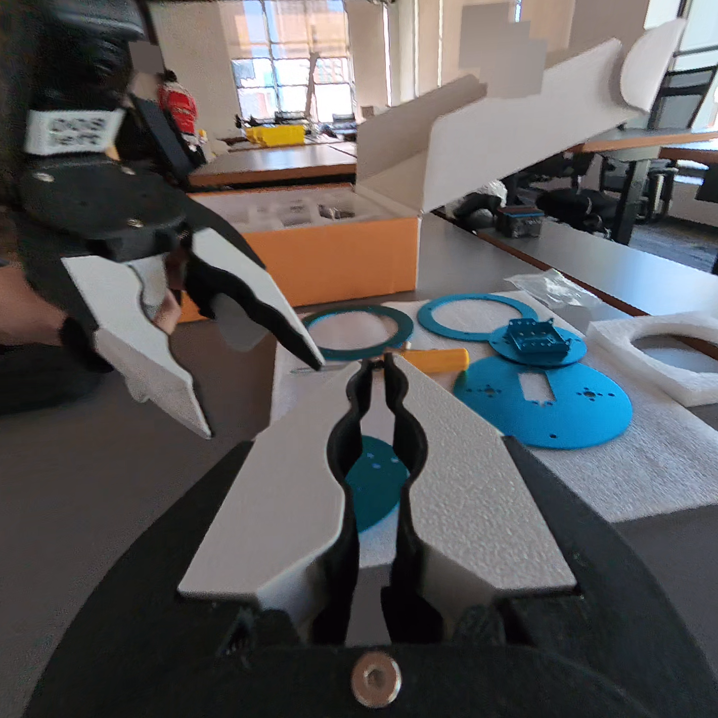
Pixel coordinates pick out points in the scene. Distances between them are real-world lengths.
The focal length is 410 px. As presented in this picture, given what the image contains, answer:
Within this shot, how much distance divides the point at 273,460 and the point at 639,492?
21.1cm

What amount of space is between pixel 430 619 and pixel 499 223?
691 millimetres

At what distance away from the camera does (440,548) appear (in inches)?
2.62

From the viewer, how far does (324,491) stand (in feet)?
0.26

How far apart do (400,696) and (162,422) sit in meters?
0.29

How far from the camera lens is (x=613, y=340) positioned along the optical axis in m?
0.33

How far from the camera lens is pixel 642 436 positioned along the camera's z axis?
9.46 inches

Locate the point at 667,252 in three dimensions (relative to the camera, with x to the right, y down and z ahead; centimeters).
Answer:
(214.1, -71.6, 277.3)

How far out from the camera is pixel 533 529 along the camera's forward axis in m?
0.07

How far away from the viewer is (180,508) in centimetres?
7.8

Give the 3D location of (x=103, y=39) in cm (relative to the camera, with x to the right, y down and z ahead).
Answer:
(-9.8, -12.1, 17.7)

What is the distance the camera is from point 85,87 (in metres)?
0.19

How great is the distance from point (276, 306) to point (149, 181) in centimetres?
9.9

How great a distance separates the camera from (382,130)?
2.351ft

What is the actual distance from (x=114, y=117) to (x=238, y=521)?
226 millimetres

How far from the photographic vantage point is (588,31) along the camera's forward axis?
3.94 meters

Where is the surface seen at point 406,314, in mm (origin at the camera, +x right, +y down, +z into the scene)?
(50, -42, 422)

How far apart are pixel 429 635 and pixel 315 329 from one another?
30.4 cm
